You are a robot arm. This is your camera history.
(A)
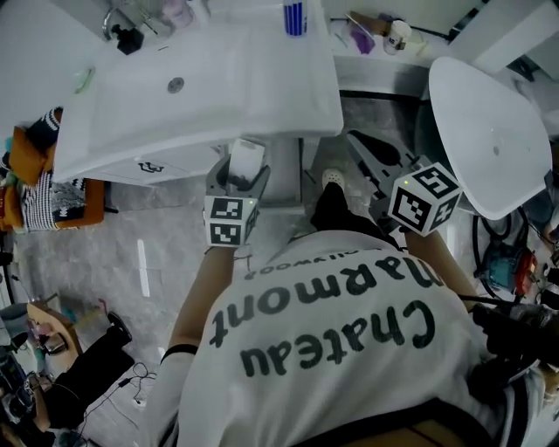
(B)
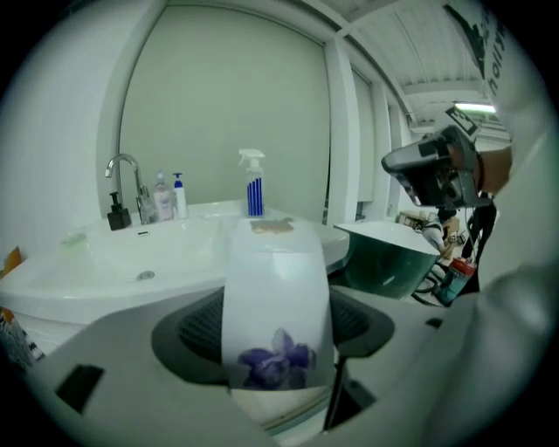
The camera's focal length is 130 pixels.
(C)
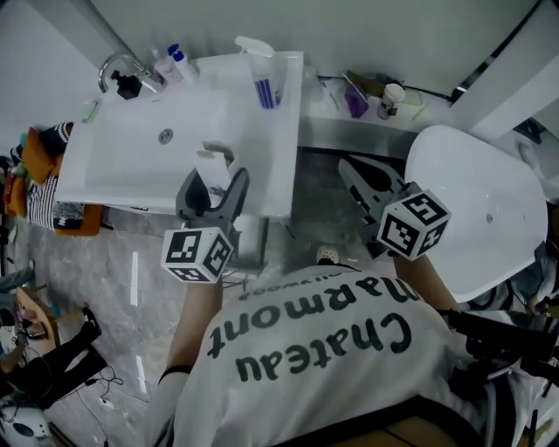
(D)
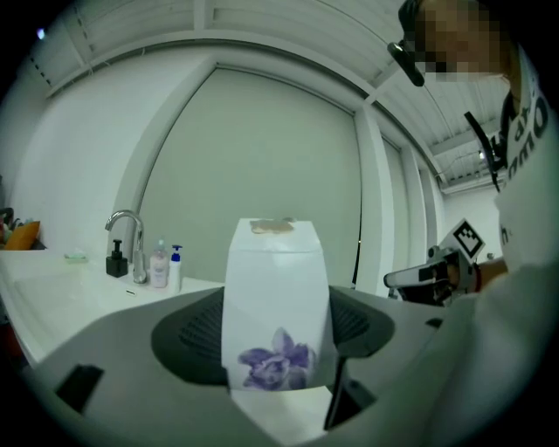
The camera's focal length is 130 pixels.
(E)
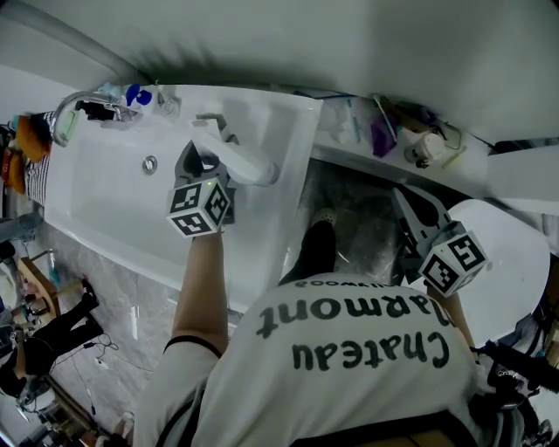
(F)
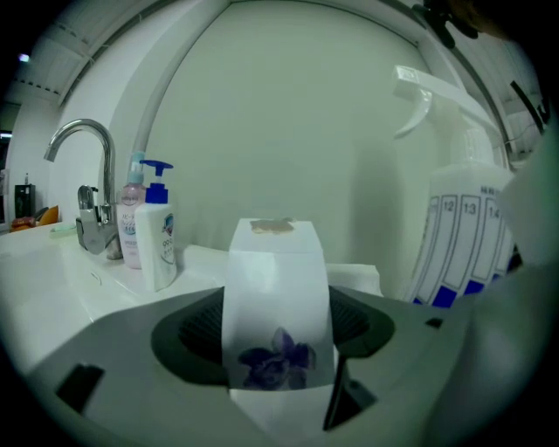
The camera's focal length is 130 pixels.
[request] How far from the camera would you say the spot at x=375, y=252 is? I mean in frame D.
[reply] 85.1 centimeters
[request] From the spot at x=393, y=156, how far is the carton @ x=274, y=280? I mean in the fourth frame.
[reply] 222.6 centimeters
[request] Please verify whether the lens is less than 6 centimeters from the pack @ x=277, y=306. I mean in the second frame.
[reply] no
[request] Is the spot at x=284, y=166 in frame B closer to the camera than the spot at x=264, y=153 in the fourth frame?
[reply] no
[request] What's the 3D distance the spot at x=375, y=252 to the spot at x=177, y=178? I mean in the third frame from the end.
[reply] 139.7 centimeters
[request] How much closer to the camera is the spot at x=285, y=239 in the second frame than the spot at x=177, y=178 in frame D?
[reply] 51.8 centimeters
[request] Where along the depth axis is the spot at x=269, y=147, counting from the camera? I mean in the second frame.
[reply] 81.8 centimeters
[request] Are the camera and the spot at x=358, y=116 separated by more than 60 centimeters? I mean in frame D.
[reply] yes
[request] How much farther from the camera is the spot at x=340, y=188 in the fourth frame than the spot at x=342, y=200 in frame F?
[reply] 56.2 centimeters
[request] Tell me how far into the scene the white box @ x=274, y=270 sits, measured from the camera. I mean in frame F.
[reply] 7.9 centimeters
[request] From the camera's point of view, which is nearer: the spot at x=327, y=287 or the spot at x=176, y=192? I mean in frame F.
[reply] the spot at x=327, y=287
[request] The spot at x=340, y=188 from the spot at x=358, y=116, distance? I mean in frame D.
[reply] 103.5 centimeters
